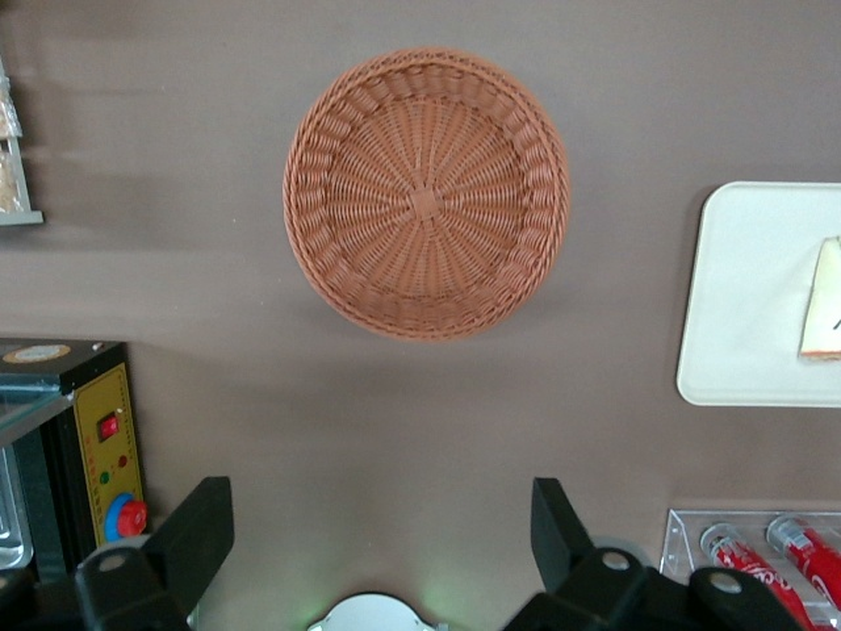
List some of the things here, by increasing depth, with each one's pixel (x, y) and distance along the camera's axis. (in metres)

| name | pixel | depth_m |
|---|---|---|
| black yellow machine | [71, 485] | 0.527 |
| gray rack | [26, 216] | 0.560 |
| round wicker basket | [426, 192] | 0.562 |
| white rectangular tray | [758, 243] | 0.583 |
| red soda can | [790, 534] | 0.644 |
| red soda can | [722, 543] | 0.650 |
| clear plastic container | [682, 555] | 0.686 |

